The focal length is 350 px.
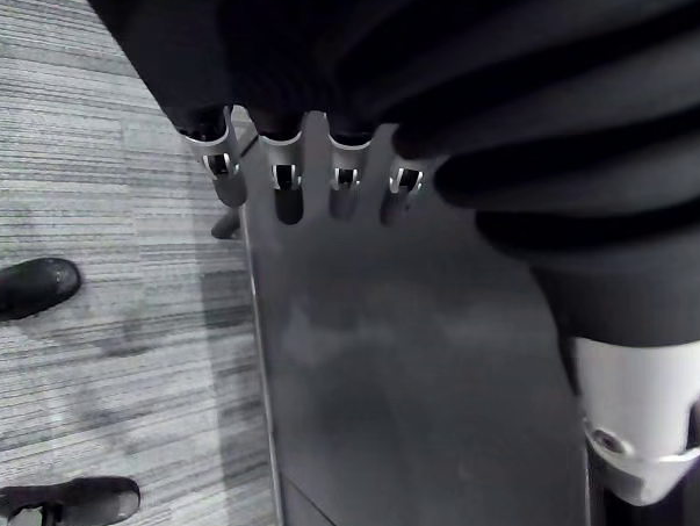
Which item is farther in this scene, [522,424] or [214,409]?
[214,409]

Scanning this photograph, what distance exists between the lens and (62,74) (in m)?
0.524

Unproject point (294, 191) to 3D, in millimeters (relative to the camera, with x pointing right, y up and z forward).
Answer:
(-23, 30, 146)

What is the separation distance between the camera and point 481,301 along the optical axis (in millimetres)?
152

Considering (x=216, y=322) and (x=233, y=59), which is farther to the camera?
(x=216, y=322)

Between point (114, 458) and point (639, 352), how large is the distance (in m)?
0.677

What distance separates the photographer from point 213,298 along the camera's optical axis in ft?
2.019

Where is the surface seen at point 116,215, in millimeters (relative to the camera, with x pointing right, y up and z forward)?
(-364, 75, 550)

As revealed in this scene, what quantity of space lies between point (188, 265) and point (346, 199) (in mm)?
537

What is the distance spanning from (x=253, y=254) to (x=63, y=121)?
400 mm

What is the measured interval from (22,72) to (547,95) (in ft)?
2.356

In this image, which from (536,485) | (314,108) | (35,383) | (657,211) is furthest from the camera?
(35,383)

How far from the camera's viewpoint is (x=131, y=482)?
1.731ft

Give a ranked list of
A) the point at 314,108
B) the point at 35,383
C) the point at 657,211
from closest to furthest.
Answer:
the point at 657,211, the point at 314,108, the point at 35,383

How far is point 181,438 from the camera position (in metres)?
0.573

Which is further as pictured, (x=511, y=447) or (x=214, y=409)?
(x=214, y=409)

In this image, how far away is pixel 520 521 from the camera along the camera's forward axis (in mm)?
141

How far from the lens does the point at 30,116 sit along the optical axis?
50.3 cm

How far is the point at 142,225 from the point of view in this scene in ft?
1.857

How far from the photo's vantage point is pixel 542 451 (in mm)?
133

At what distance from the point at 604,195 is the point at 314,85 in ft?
0.159

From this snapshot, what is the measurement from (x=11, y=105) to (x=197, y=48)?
65.2 cm

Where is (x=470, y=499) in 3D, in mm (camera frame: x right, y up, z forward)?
(58, -114, 164)
